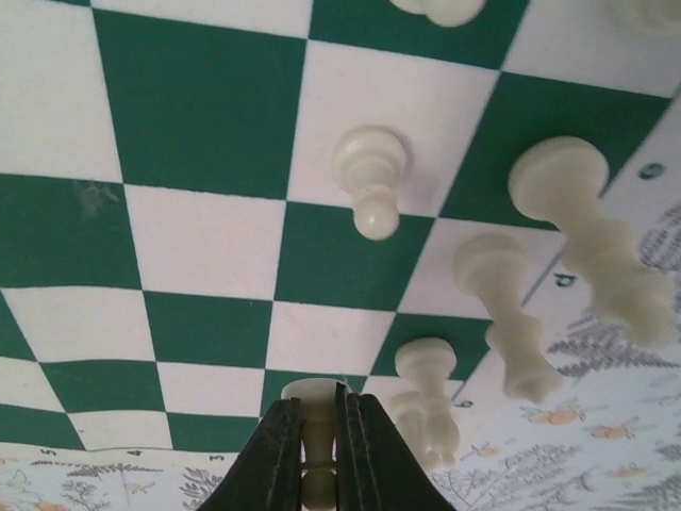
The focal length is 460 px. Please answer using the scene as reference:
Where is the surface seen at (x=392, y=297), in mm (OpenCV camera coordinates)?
(15, 12, 134)

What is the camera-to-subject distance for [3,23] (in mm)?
75

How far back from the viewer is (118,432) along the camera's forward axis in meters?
0.187

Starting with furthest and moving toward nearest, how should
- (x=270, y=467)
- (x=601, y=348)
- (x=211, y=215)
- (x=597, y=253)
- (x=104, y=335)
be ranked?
(x=601, y=348) > (x=104, y=335) > (x=211, y=215) > (x=597, y=253) > (x=270, y=467)

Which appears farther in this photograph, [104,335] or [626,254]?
[104,335]

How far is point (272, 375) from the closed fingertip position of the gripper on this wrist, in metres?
0.069

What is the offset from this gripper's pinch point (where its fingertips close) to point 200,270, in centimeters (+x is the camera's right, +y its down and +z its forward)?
(-3.5, -3.1, 2.6)

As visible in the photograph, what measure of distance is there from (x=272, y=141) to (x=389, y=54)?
2.9 cm

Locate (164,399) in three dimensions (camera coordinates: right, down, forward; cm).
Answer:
(-6.7, 5.5, 17.0)

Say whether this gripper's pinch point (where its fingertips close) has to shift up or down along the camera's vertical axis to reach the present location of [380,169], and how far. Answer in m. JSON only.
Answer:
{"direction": "up", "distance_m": 0.052}

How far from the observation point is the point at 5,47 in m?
0.078

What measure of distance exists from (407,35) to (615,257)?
2.10 inches

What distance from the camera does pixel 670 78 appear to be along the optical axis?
3.59 inches

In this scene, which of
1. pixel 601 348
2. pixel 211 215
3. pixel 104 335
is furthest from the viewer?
pixel 601 348

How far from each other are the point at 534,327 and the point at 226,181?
0.251 feet

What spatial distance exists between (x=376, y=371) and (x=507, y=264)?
2.64 inches

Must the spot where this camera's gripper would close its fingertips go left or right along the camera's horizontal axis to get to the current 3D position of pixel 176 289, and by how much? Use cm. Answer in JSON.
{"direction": "left", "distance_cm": 4.3}

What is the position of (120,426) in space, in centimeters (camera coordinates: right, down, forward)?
(-9.1, 7.1, 18.3)

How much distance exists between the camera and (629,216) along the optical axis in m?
0.117

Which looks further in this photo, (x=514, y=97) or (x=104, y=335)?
(x=104, y=335)

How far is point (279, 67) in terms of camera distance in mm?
85

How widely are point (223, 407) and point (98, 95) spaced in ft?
0.419

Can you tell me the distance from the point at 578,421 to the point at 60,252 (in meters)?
0.211

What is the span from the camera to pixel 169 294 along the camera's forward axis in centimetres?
12.7

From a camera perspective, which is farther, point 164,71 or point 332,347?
point 332,347

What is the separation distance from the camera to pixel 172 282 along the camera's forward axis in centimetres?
12.4

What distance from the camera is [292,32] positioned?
80 millimetres
